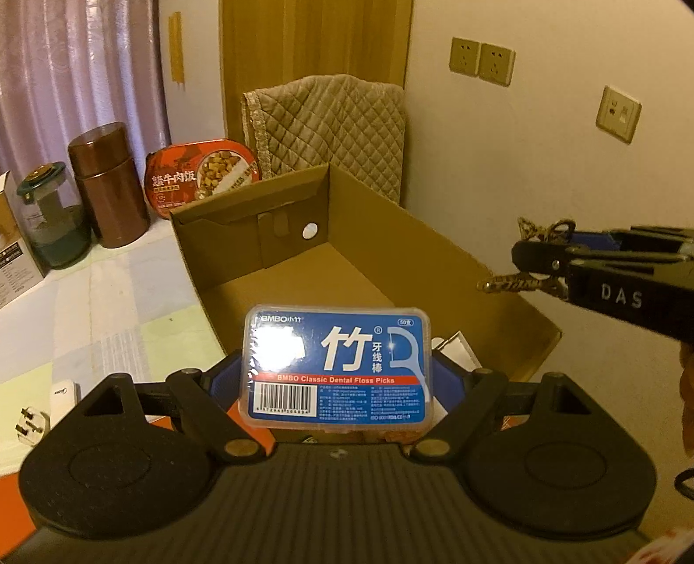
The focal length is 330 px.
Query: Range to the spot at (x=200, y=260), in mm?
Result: 368 millimeters
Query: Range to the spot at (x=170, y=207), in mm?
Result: 500 millimeters
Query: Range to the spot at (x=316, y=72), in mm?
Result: 606 millimeters
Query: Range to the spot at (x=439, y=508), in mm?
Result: 44 millimeters
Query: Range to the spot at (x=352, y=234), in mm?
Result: 424 millimeters
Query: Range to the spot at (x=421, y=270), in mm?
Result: 338 millimeters
